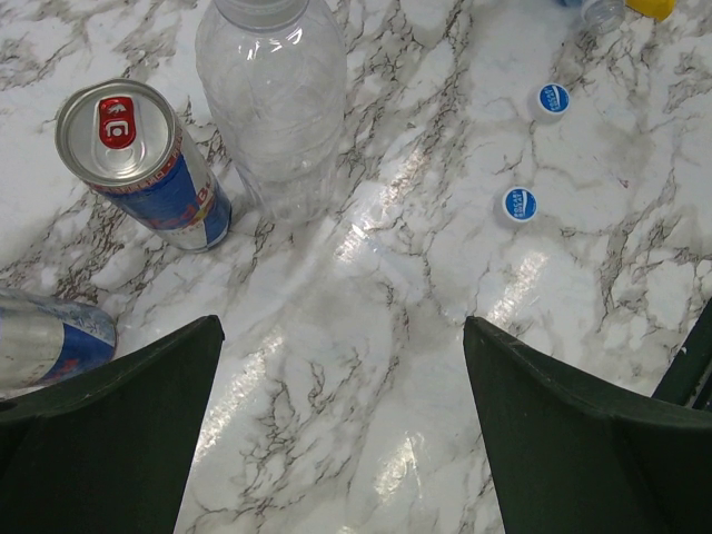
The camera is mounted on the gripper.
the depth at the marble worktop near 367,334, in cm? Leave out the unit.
31.6
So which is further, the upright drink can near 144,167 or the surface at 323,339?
surface at 323,339
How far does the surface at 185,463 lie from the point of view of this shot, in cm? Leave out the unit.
12.1
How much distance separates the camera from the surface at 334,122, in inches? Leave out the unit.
8.3
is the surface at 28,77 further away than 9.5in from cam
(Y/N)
Y
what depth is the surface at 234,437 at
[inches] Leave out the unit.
11.6
